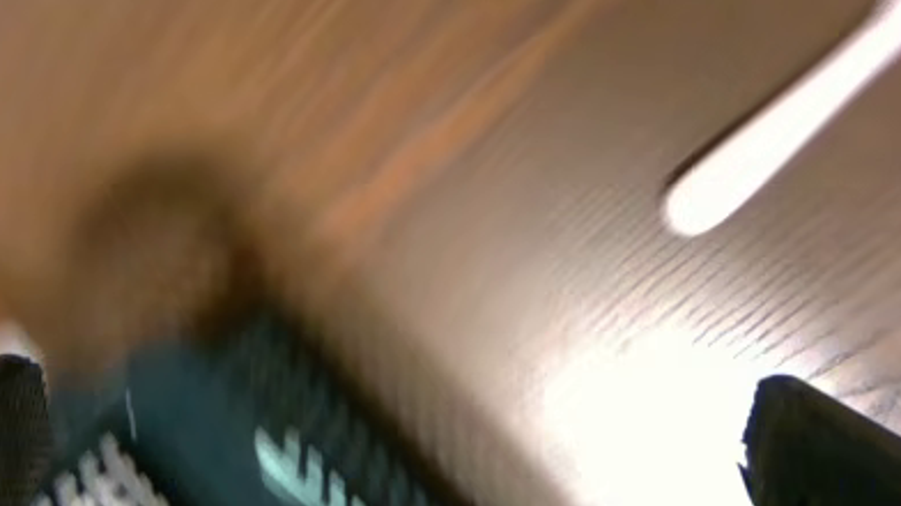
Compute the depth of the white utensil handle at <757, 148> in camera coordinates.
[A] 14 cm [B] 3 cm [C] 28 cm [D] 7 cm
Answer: C
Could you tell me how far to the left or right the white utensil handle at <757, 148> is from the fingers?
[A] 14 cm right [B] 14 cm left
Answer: A
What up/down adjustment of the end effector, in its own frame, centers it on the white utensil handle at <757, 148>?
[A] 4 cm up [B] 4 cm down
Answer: B
